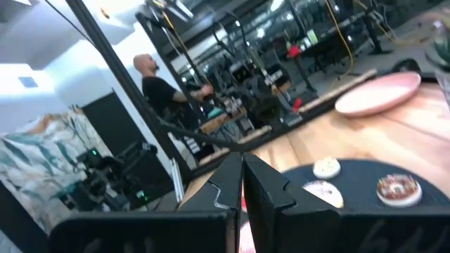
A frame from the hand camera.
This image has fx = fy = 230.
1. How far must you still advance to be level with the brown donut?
158 mm.
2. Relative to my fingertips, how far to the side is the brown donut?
Right 221 mm.
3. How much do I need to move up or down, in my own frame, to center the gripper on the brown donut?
Down 127 mm.
